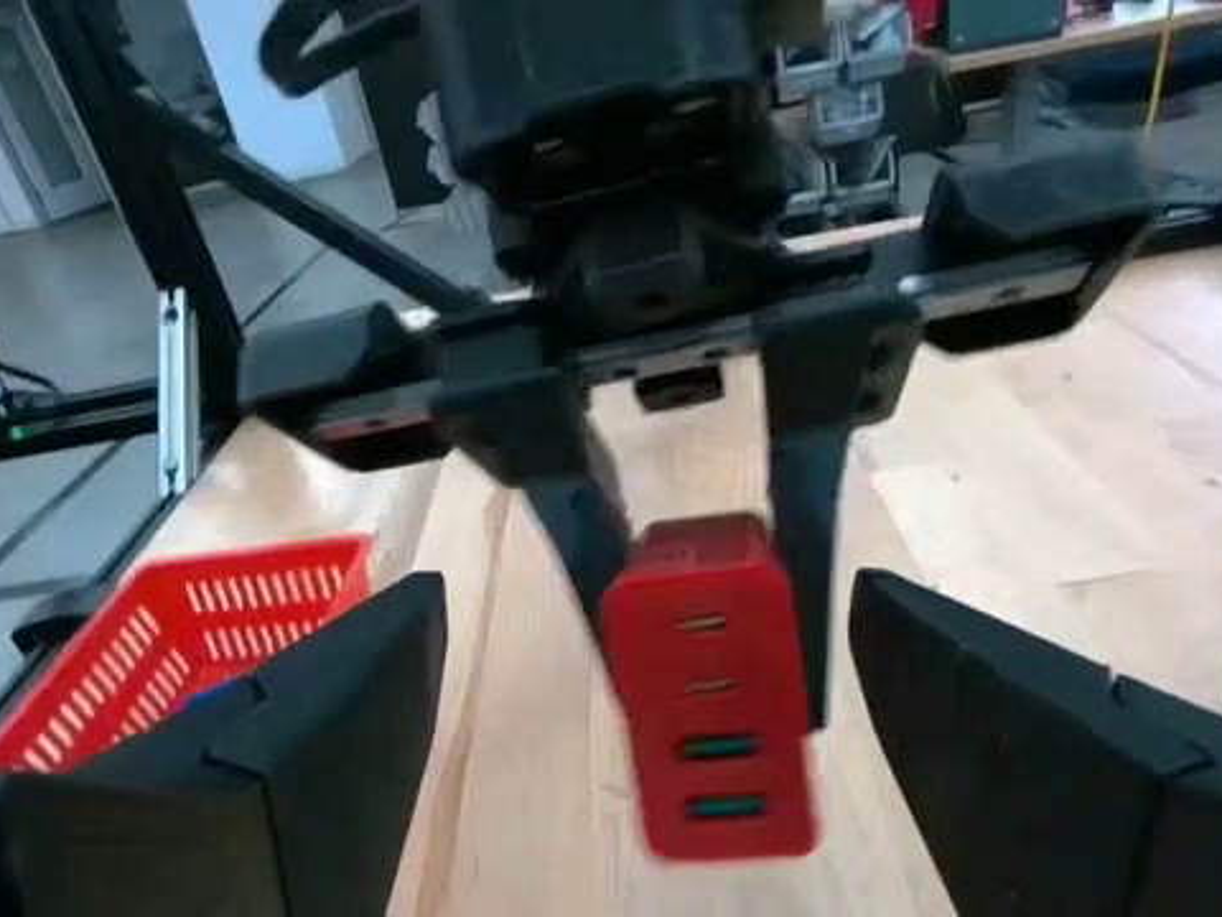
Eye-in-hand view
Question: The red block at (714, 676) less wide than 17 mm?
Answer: No

